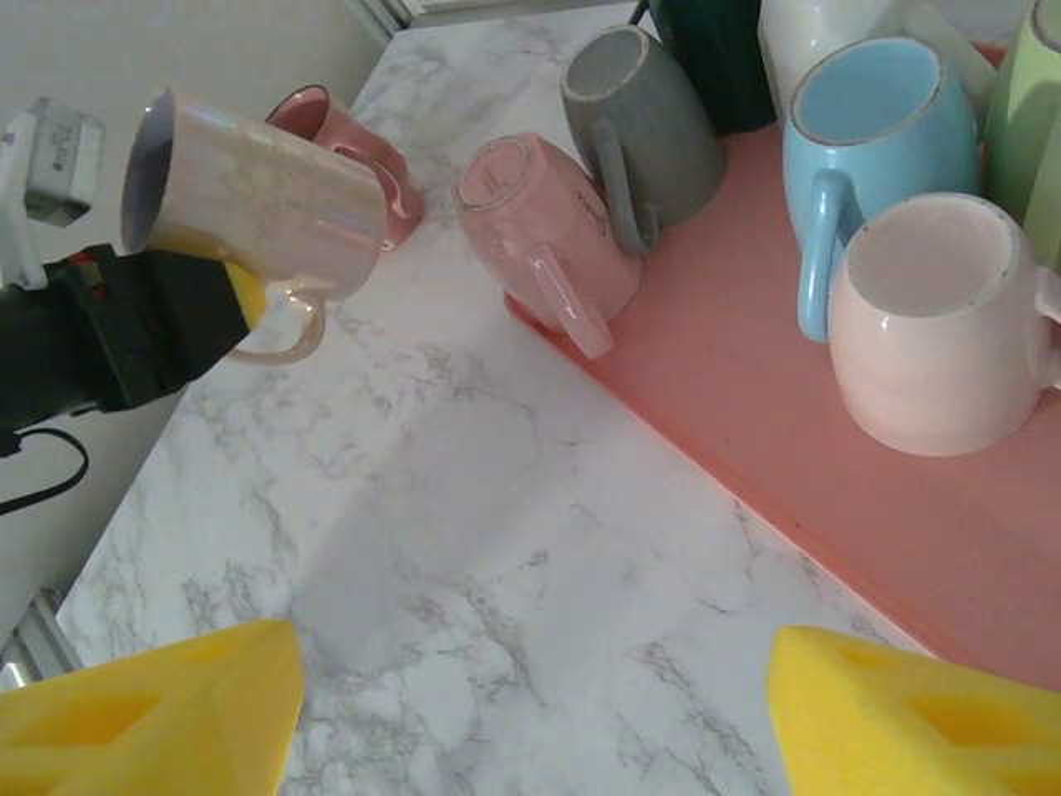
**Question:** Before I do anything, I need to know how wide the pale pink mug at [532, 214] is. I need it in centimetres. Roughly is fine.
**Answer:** 7 centimetres.

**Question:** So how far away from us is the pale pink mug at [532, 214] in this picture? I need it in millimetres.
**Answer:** 341 millimetres.

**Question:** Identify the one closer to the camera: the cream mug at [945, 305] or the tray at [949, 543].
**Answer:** The cream mug.

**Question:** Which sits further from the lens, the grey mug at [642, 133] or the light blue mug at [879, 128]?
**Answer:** The grey mug.

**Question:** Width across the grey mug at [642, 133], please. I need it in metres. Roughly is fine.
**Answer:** 0.08 metres.

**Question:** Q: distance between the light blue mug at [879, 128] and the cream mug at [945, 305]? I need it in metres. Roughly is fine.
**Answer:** 0.08 metres.

